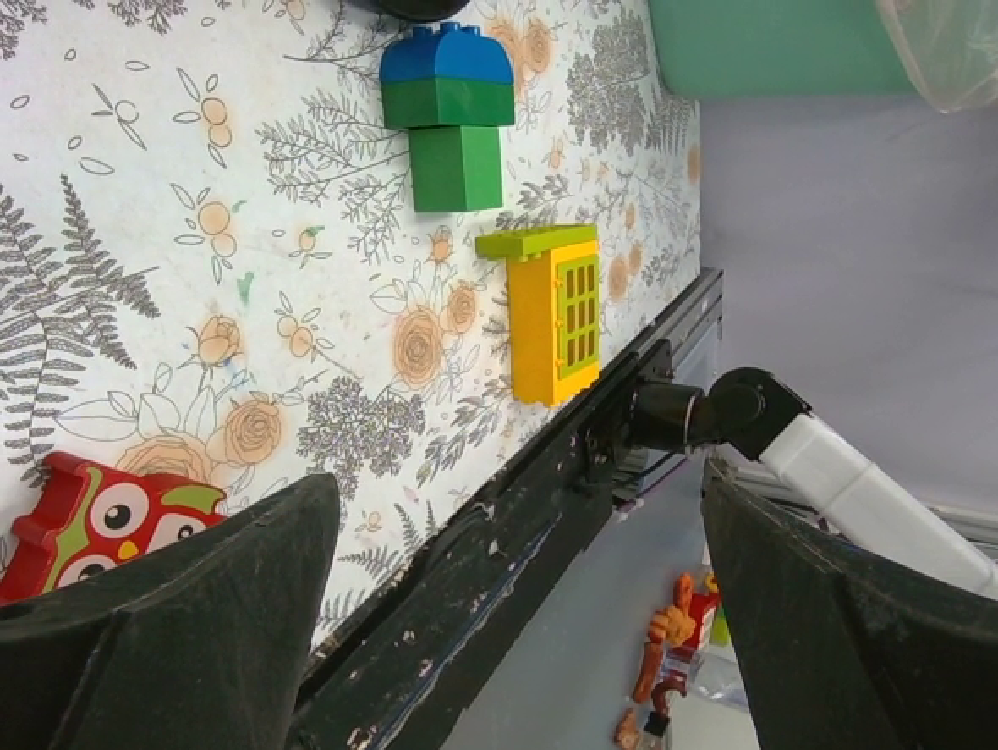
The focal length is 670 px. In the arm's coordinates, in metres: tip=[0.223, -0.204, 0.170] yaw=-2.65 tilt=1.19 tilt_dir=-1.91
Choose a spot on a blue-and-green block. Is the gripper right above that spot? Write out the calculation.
Blue-and-green block: at (457, 165)
Where the gripper would land: (130, 420)
Error right in the picture ~ 0.144 m
Error up in the picture ~ 0.098 m
Picture right, in the arm's axes = (cos(yaw), sin(yaw)) = (cos(-2.65), sin(-2.65)) = (-0.882, -0.472)
Picture up, in the arm's axes = (-sin(yaw), cos(yaw)) = (0.472, -0.882)
Move = error right * picture right + error up * picture up = 0.144 * (-0.882, -0.472) + 0.098 * (0.472, -0.882) = (-0.081, -0.154) m
Target = tip + move = (0.223, -0.204) + (-0.081, -0.154) = (0.142, -0.358) m
Length of the move = sqrt((-0.081)**2 + (-0.154)**2) = 0.174 m
Lined up (within 0.02 m)? 0.174 >= 0.02, so no
